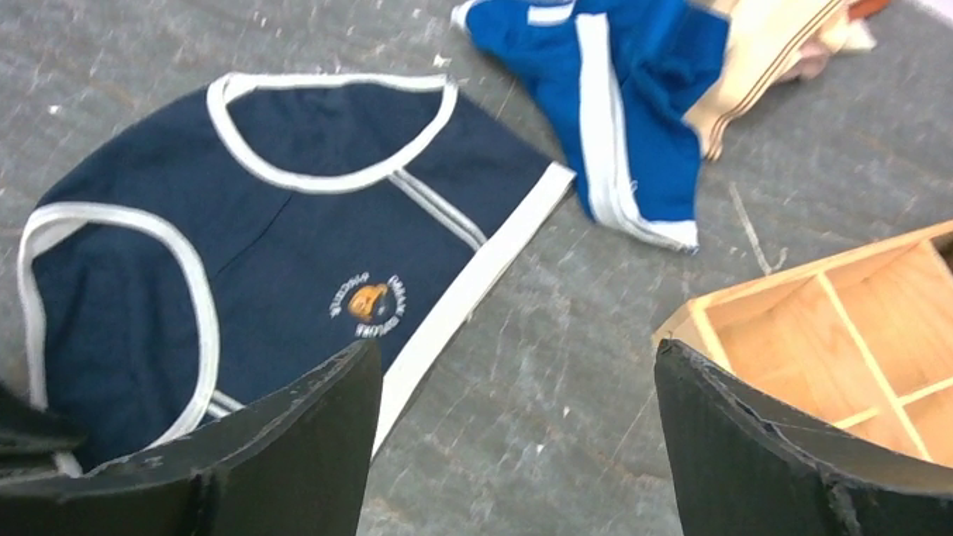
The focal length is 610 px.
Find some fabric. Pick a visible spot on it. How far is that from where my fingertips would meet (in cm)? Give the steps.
Where the fingertips would meet: at (518, 352), depth: about 15.0 cm
Fabric: at (301, 218), depth: about 33.4 cm
Forward = object depth - fingertip depth = 33.4 - 15.0 = 18.4 cm
Right of the fingertips: about -12.1 cm
Down from the fingertips: about -5.2 cm
Total distance = sqrt(forward^2 + right^2 + down^2) = sqrt(18.4^2 + (-12.1)^2 + (-5.2)^2) = 22.6 cm
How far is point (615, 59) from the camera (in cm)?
36.2
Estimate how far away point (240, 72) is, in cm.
37.7
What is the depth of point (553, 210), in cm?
37.0
